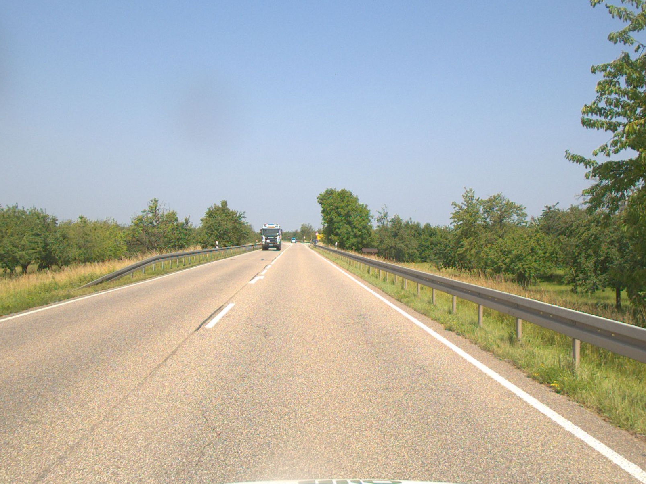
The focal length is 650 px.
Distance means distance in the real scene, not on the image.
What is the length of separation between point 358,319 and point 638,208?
5.24 meters

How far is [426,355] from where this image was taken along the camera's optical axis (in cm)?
880

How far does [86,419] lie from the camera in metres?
5.50

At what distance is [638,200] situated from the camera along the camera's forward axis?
10.1 m

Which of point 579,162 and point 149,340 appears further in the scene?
point 579,162

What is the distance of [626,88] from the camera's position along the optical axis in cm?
1088

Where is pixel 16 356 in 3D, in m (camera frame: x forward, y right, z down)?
(8.36, -3.95, 1.40)

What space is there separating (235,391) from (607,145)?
8.79m

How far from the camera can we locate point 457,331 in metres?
11.1

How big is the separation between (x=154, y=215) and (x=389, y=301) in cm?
3901

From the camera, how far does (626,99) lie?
1099 cm

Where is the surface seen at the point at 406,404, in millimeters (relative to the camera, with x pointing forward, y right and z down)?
(6152, 786, 1456)

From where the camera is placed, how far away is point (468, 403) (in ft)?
20.3

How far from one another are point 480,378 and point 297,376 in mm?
2036

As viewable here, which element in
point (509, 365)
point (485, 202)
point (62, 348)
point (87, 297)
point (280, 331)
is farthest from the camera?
point (485, 202)

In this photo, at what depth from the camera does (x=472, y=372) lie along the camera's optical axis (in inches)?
303

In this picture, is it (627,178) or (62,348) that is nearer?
(62,348)

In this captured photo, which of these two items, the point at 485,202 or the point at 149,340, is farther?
the point at 485,202

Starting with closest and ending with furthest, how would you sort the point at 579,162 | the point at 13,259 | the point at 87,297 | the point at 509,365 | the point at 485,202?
the point at 509,365 < the point at 579,162 < the point at 87,297 < the point at 13,259 < the point at 485,202

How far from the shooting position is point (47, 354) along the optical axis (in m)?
8.58

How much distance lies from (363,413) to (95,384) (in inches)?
113

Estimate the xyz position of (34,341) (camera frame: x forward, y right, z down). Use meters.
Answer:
(9.61, -4.27, 1.40)

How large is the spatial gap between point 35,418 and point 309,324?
6.71 m
